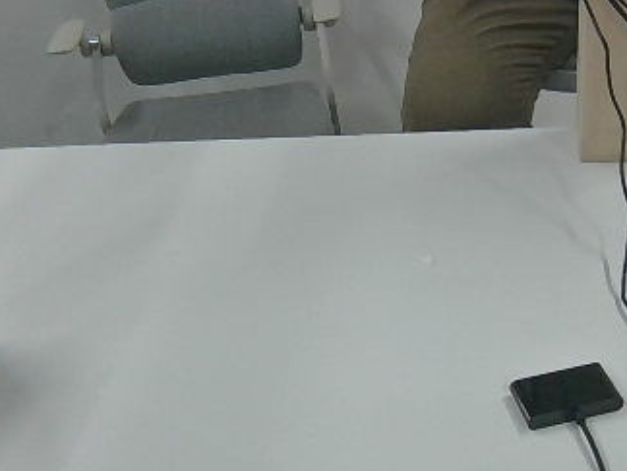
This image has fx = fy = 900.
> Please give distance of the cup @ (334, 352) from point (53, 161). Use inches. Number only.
no cup visible
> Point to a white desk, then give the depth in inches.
(277, 342), 30.3 inches
